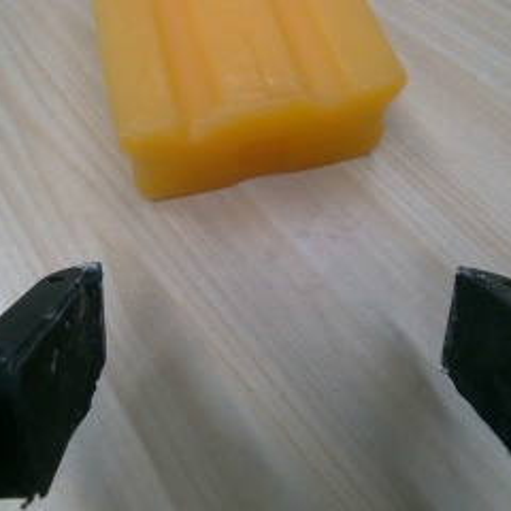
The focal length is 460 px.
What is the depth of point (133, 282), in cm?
12.7
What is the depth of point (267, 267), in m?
0.13
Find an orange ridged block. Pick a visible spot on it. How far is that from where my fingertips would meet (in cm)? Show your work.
Where the fingertips would meet: at (265, 282), depth ≈ 11.2 cm
Orange ridged block: at (256, 84), depth ≈ 11.3 cm
Forward = object depth - fingertip depth = 11.3 - 11.2 = 0.1 cm
Right of the fingertips ≈ -0.2 cm
Down from the fingertips ≈ -4.8 cm
Distance = √(forward² + right² + down²) = √(0.1² + (-0.2)² + (-4.8)²) = 4.8 cm
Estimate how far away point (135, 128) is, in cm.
10.9
